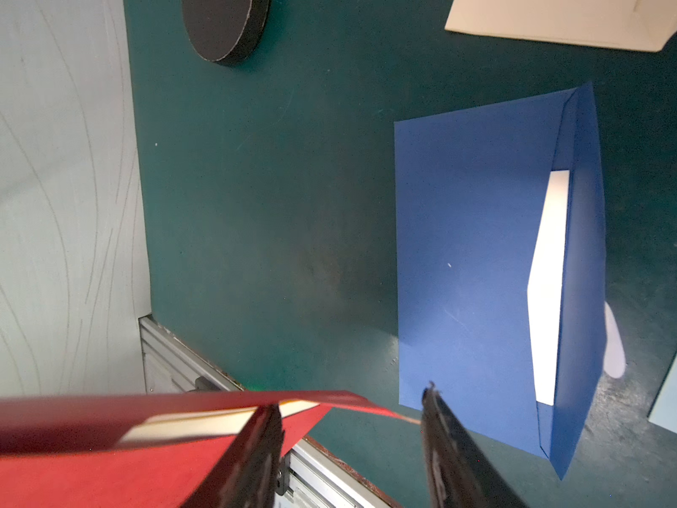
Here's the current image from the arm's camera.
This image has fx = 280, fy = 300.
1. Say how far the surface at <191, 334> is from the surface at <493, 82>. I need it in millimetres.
486 mm
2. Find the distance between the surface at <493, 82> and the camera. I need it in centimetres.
17.3 cm
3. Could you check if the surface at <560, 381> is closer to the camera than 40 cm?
yes
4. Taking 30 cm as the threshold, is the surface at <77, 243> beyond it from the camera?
yes
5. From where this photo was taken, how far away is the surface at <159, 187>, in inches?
17.4 in
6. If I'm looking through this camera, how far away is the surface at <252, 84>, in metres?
0.291 m
